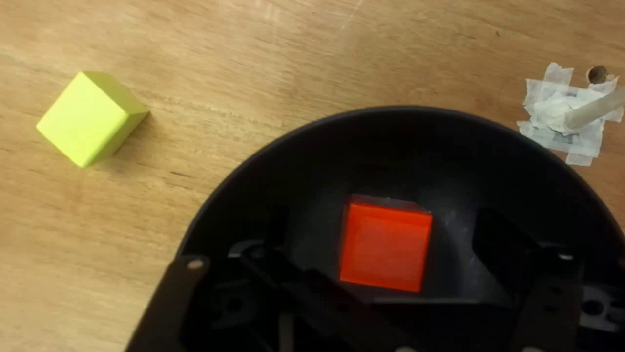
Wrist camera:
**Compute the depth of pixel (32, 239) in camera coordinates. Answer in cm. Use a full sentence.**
The distance from the camera to pixel (32, 239) is 19.8cm.

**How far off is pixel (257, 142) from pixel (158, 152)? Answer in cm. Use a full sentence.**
The distance from pixel (158, 152) to pixel (257, 142) is 5.2cm.

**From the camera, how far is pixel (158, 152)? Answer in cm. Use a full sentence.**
From the lens, pixel (158, 152) is about 18.8cm away.

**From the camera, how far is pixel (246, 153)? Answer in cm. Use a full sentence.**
Pixel (246, 153) lies at roughly 18.7cm from the camera.

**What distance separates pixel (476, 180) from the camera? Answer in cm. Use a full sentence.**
The camera sees pixel (476, 180) at a depth of 16.0cm.

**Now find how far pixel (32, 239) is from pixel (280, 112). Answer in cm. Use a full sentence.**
Measured point to point, pixel (280, 112) and pixel (32, 239) are 15.4cm apart.

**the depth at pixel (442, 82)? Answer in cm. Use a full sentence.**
Pixel (442, 82) appears at a camera distance of 17.8cm.

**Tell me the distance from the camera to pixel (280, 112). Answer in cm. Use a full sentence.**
The distance from the camera to pixel (280, 112) comes out to 18.3cm.

